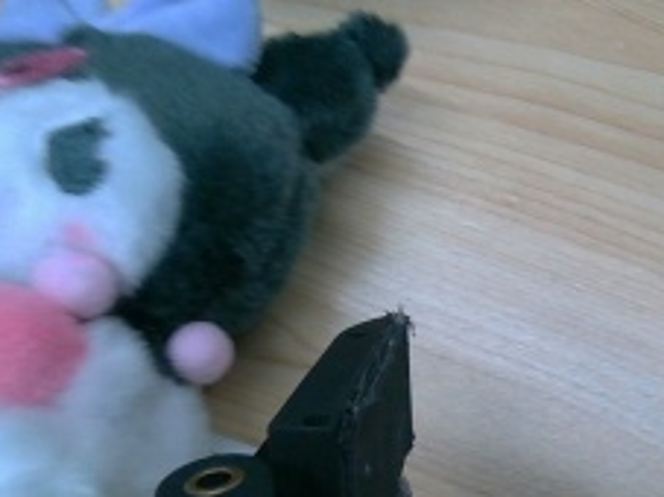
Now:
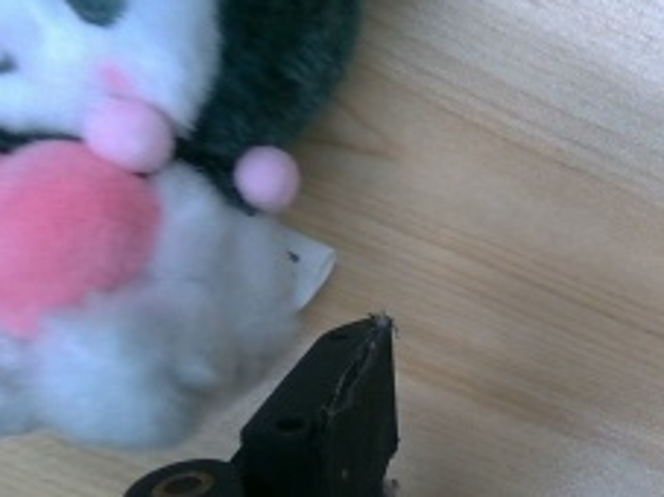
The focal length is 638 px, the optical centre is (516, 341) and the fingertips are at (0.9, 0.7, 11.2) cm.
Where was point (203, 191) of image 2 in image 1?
[136, 343]
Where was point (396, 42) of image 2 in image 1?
[335, 278]
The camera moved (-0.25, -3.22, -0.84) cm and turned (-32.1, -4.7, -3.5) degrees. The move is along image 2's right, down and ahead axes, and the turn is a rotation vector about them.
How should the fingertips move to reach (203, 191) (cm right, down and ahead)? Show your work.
Same point in image 1: (136, 343)
Lens distortion: small
Without the rotation = (136, 343) rotated by (32.1, 4.7, 3.5) degrees = (155, -74)
Parallax in y = -74 − 191 = -265 px
Pixels from centre = -74 − 341 = -415 px
Depth = (focal length × move down − pixels from centre × move ahead) ÷ parallax = (638 × (-3.22) − (-415) × (-0.84)) ÷ (-265) = (-2054.36 − 348.6) ÷ (-265) = -2402.96 ÷ (-265) = 9.1 cm
Right of the camera = (x − centre x) × depth ÷ focal length = (203 − 516) × 9.1 ÷ 638 = -4.5 cm
Down from the camera = (y − centre y) × depth ÷ focal length = (191 − 341) × 9.1 ÷ 638 = -2.1 cm
Offset = (right, down, depth) − fingertips = (-4.5, -2.1, 9.1) − (0.9, 0.7, 11.2) = (-5.4, -2.8, -2.1) cm
Would closing now pinch that exact spot? no
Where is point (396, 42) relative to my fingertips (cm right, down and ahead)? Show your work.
Same point in image 1: (335, 278)
Lens distortion: small
Without the rotation = (335, 278) rotated by (32.1, 4.7, 3.5) degrees = (370, -159)
Parallax in y = -159 − 42 = -201 px
Pixels from centre = -159 − 341 = -500 px
Depth = (focal length × move down − pixels from centre × move ahead) ÷ parallax = (638 × (-3.22) − (-500) × (-0.84)) ÷ (-201) = (-2054.36 − 420) ÷ (-201) = -2474.36 ÷ (-201) = 12.3 cm
Right of the camera = (x − centre x) × depth ÷ focal length = (396 − 516) × 12.3 ÷ 638 = -2.3 cm
Down from the camera = (y − centre y) × depth ÷ focal length = (42 − 341) × 12.3 ÷ 638 = -5.8 cm
Offset = (right, down, depth) − fingertips = (-2.3, -5.8, 12.3) − (0.9, 0.7, 11.2) = (-3.2, -6.5, 1.1) cm
Would closing now pinch that exact spot? no
